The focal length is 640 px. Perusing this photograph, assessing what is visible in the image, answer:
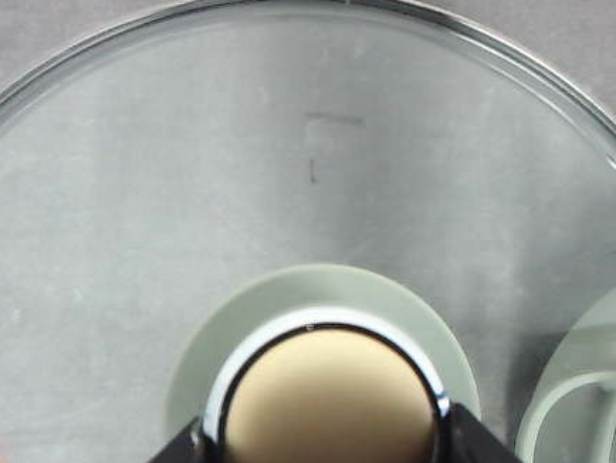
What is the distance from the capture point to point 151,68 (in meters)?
0.419

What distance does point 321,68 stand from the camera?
417 millimetres

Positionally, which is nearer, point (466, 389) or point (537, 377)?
point (466, 389)

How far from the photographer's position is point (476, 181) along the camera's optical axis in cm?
39.8

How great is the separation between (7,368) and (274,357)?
33.7 cm

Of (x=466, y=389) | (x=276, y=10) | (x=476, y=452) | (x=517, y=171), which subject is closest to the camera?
(x=476, y=452)

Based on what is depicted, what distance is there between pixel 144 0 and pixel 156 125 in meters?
0.083

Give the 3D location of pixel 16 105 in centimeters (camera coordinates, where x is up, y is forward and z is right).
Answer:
(3.2, 17.2, -7.5)

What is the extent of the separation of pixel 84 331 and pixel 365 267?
17.1cm

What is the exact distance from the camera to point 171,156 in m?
0.407

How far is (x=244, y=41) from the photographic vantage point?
42.2 cm

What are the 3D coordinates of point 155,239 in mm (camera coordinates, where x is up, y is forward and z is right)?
(-5, 396, -92)

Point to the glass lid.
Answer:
(149,216)

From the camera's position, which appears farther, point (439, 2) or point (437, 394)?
point (439, 2)

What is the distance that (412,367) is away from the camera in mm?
98

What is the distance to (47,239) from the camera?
398 mm

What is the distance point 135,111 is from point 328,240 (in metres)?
0.145

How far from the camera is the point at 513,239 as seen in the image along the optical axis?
390 mm
